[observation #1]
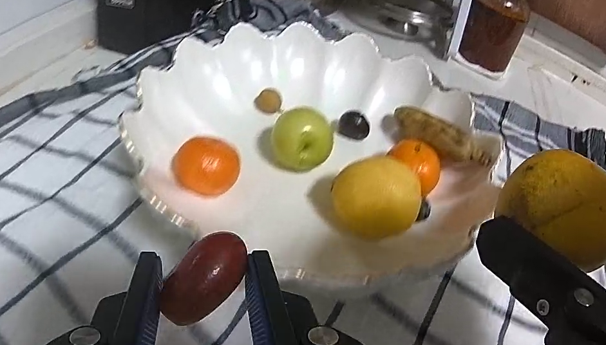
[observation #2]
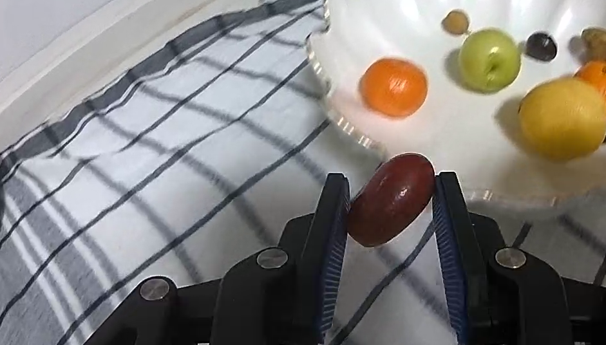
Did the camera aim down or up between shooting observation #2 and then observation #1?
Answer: up
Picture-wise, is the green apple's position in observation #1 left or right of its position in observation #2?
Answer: left
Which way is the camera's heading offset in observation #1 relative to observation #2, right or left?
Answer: right
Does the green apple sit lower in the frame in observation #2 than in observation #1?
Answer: no
